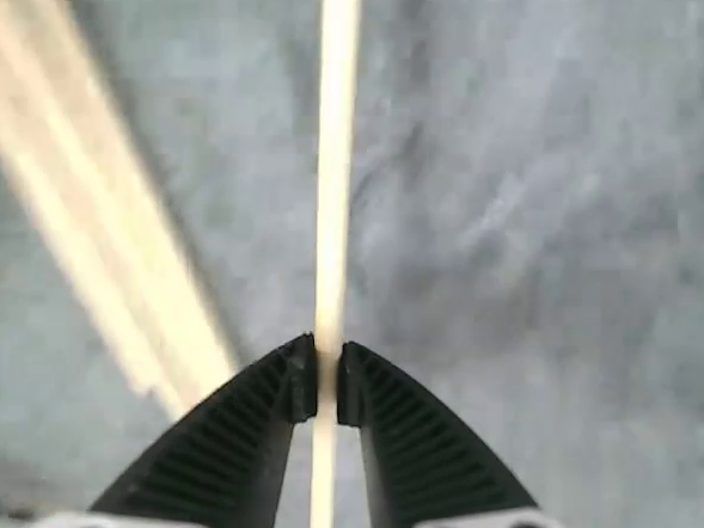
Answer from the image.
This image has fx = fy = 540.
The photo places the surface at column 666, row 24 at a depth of 10.7 cm.
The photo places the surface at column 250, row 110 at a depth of 12.3 cm.
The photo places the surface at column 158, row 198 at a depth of 13.7 cm.
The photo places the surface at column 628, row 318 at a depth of 14.4 cm.
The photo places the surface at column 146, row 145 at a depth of 13.0 cm.
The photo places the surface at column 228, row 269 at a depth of 14.8 cm.
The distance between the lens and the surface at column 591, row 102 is 11.6 cm.
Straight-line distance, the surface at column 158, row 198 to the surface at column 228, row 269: 2.6 cm.
